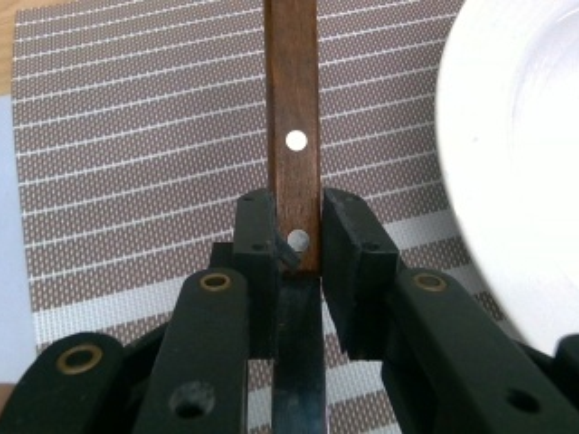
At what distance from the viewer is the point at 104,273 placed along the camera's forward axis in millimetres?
141

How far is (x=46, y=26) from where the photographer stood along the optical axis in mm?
175

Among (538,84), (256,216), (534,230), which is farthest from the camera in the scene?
(538,84)

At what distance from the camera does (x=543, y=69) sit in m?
0.163

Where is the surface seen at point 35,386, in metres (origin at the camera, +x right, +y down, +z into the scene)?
(-0.034, 0.023, 0.050)

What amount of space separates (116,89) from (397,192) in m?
0.126

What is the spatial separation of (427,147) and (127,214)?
0.126m

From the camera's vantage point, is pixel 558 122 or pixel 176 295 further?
pixel 558 122

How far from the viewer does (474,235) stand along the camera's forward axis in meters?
0.124

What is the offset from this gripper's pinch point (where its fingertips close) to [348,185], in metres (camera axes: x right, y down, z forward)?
(0.023, -0.015, 0.048)

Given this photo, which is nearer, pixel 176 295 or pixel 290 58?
pixel 290 58

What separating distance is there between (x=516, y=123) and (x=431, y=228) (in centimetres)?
5.0

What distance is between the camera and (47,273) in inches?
5.46

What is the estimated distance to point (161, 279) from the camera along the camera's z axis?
0.468 ft

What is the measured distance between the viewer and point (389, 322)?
0.252ft

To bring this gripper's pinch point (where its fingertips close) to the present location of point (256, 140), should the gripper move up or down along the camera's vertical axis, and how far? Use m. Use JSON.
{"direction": "up", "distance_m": 0.034}

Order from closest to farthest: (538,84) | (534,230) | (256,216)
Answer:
(256,216) < (534,230) < (538,84)

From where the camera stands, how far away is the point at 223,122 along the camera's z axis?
164mm

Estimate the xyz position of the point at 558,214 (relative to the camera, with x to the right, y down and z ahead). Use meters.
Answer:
(0.101, -0.001, 0.157)

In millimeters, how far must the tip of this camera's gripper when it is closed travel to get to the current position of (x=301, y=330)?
31

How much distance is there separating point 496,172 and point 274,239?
0.310ft

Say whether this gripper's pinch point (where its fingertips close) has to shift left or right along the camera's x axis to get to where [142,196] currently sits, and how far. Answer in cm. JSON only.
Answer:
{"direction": "left", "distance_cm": 5.9}

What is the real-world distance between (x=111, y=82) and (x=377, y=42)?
121 mm

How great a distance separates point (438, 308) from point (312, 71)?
66mm

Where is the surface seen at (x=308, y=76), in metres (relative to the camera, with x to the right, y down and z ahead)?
(0.005, -0.036, 0.101)

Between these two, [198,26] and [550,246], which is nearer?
[550,246]

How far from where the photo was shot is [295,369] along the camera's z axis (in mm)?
91
